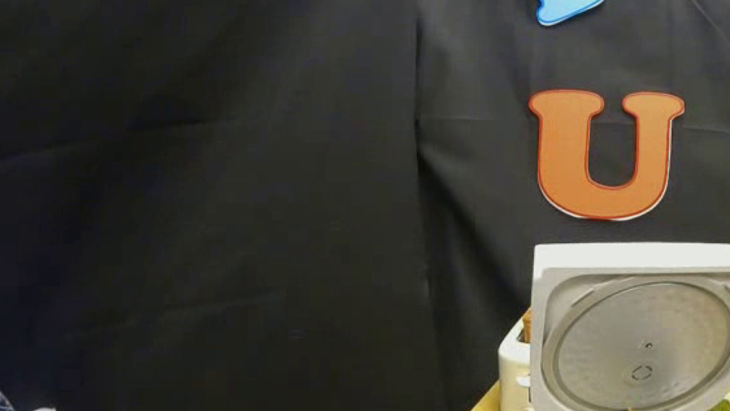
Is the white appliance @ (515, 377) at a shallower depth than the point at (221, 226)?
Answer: yes
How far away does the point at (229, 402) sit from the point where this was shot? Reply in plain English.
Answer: In camera coordinates, the point at (229, 402) has a depth of 69.8cm.
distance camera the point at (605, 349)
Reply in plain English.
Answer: The depth of the point at (605, 349) is 30.1cm.
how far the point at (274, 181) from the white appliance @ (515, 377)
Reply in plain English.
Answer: The distance separating the point at (274, 181) and the white appliance @ (515, 377) is roughly 55.5cm.
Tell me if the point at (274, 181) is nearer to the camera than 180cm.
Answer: yes
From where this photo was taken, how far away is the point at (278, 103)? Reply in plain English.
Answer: The depth of the point at (278, 103) is 75.4cm.
